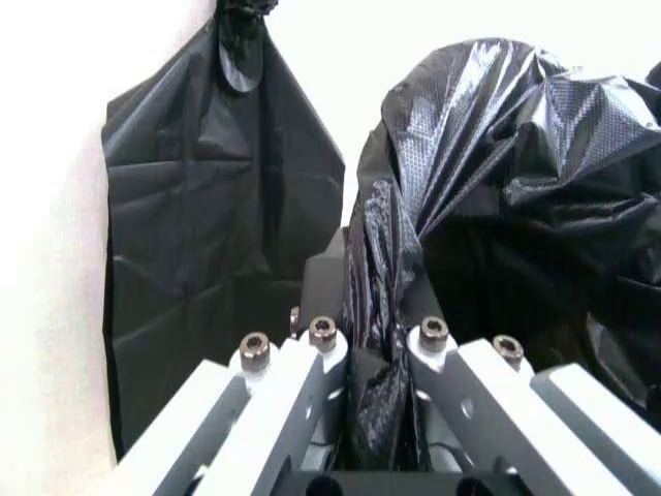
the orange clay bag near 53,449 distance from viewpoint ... not in this picture
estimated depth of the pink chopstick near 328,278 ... pink chopstick not found
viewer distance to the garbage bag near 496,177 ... 0.132 metres
